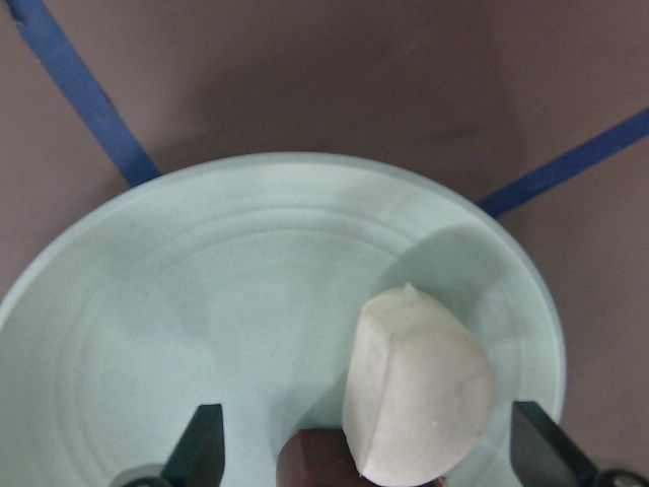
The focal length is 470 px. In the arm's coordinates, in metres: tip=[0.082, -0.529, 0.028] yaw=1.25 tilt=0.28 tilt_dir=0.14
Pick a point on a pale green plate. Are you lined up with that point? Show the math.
Pale green plate: pixel (217, 284)
Where the gripper would land: (363, 413)
Offset right in the image ≈ -0.047 m
Offset up in the image ≈ 0.041 m
Image right, in the arm's axes = (cos(yaw), sin(yaw)) = (cos(1.25), sin(1.25)) = (0.315, 0.949)
Image up, in the arm's axes = (-sin(yaw), cos(yaw)) = (-0.949, 0.315)
Move = offset right × image right + offset up × image up = -0.047 × (0.315, 0.949) + 0.041 × (-0.949, 0.315) = (-0.054, -0.032) m
Target = tip + move = (0.082, -0.529) + (-0.054, -0.032) = (0.028, -0.561) m
Distance to move = √((-0.054)² + (-0.032)²) = 0.063 m
Lined up (within 0.02 m)? 0.063 ≥ 0.02, so no
